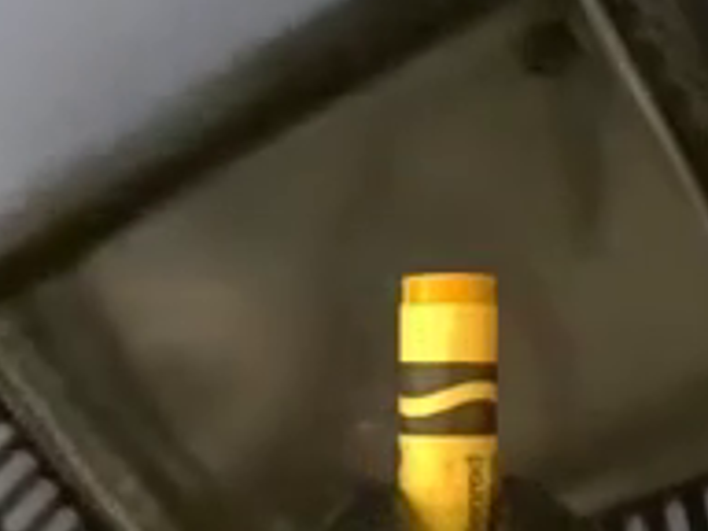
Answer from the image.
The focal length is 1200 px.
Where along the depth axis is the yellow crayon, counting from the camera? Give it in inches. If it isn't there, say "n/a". 3.9 inches
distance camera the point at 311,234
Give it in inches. 7.7 inches
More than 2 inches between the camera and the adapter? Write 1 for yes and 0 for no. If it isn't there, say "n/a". n/a
